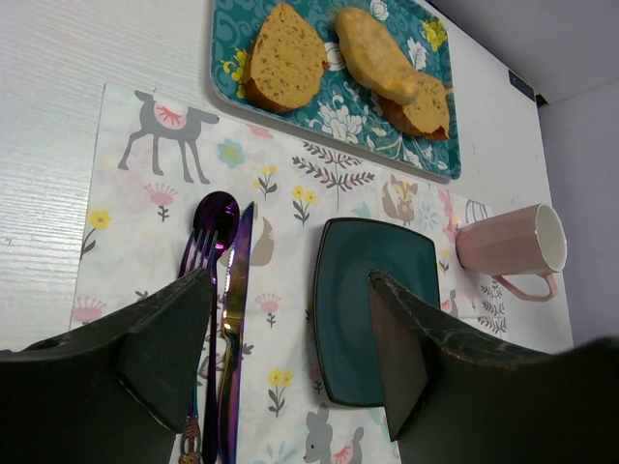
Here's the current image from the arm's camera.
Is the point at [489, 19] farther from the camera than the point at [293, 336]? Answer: yes
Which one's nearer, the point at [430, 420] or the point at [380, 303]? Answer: the point at [430, 420]
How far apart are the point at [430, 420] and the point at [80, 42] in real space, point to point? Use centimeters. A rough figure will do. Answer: 34 cm
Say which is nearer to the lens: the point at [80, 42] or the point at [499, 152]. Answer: the point at [80, 42]
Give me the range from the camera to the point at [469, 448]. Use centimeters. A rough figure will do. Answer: 7 cm
